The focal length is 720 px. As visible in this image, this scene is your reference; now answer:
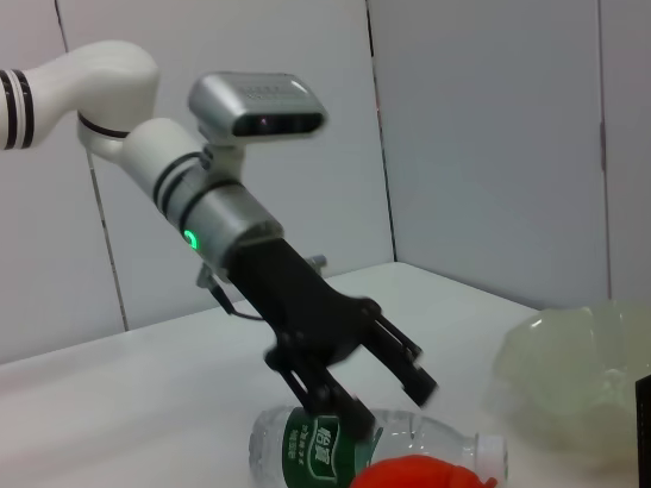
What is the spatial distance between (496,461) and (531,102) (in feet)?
1.380

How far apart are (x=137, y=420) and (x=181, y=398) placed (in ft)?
0.167

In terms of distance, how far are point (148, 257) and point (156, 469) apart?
1.325 ft

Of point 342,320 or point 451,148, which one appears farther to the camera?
point 451,148

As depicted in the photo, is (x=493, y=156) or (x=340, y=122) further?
(x=340, y=122)

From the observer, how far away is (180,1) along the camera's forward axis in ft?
2.967

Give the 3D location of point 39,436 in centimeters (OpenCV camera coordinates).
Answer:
(-26.8, 18.1, 68.7)

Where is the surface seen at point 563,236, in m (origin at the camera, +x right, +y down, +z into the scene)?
(0.253, -0.008, 0.766)

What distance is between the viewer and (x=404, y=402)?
655 millimetres

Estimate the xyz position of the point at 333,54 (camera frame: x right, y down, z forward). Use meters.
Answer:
(0.012, -0.262, 0.995)

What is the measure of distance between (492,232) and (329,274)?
10.88 inches

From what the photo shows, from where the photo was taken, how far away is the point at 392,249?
1091 millimetres

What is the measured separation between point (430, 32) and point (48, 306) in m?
0.586

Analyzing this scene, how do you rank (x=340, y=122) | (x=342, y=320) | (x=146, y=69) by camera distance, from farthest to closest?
1. (x=340, y=122)
2. (x=146, y=69)
3. (x=342, y=320)

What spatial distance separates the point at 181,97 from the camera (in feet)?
3.047

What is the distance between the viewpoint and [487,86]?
816 mm

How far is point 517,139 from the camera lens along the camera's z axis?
0.792 meters

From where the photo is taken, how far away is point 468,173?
886 millimetres

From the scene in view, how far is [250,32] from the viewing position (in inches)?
37.20

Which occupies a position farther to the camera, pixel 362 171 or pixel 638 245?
pixel 362 171

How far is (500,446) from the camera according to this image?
0.477 metres

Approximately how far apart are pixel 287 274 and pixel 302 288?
15 mm

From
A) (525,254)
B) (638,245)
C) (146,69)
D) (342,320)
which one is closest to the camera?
(342,320)
